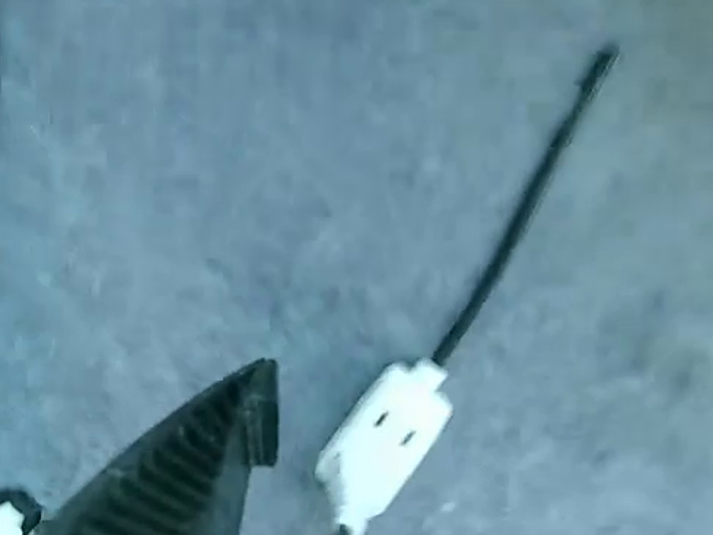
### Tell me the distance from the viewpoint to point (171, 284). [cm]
25

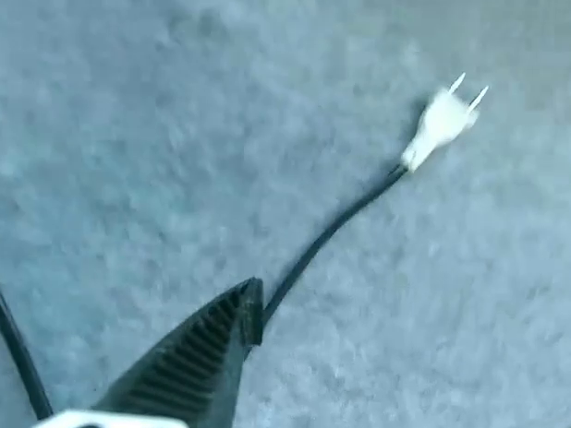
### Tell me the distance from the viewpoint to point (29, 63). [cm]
18

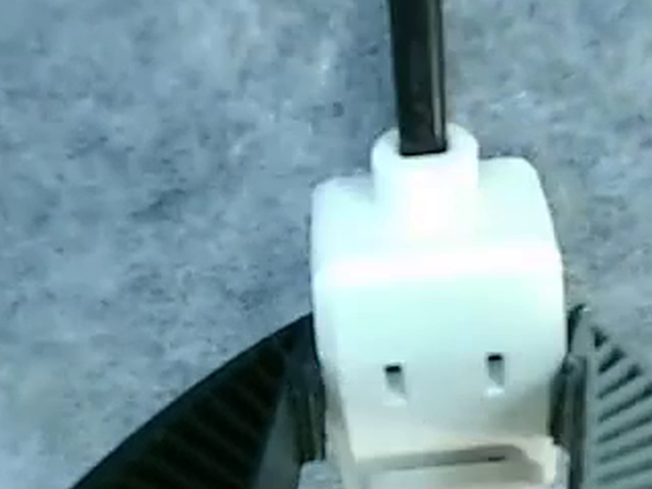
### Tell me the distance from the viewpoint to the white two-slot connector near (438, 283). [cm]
10

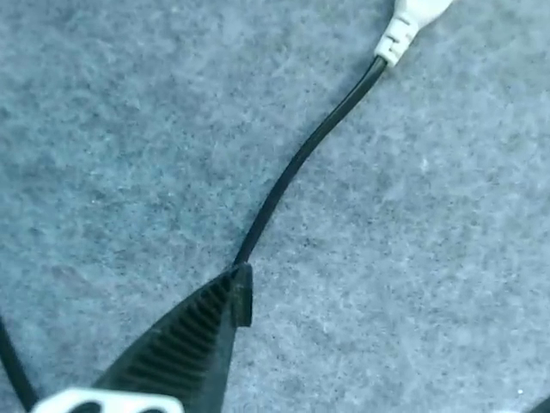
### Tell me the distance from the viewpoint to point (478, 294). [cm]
15

